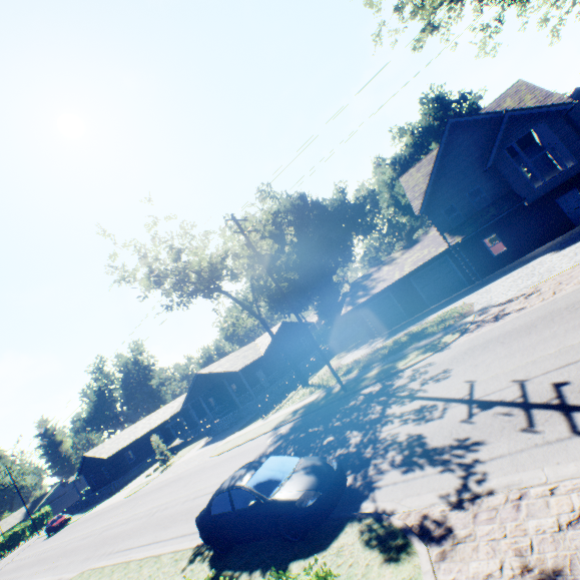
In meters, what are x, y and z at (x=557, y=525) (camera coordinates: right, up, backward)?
(3.57, -3.14, -4.20)

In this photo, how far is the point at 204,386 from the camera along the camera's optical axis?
117 ft

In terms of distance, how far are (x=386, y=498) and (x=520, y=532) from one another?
303cm

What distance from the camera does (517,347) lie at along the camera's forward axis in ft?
32.4

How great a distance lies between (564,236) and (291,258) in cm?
2037

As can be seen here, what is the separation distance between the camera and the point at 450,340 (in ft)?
47.7

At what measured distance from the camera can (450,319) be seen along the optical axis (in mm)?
18579

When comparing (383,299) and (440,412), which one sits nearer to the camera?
(440,412)

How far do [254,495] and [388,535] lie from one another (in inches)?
141

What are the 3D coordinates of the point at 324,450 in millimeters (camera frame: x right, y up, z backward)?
(1264, -5938, -11807)

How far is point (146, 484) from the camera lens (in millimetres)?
31194

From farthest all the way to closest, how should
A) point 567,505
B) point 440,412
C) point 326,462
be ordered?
point 440,412 → point 326,462 → point 567,505

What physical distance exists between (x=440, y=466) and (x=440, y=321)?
13884 millimetres

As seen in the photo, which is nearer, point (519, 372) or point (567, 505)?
point (567, 505)

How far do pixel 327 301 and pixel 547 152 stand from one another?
3663 cm

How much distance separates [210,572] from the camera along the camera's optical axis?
332 inches

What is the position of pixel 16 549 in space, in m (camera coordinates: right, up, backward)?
(-45.75, -43.47, -54.23)

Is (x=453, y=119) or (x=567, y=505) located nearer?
(x=567, y=505)

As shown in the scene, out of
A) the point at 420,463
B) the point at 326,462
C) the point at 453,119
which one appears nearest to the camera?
the point at 420,463

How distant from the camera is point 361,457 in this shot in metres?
9.52

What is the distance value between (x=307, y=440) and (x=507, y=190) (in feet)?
71.5

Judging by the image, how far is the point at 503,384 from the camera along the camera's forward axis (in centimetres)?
839

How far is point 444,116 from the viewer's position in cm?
5940
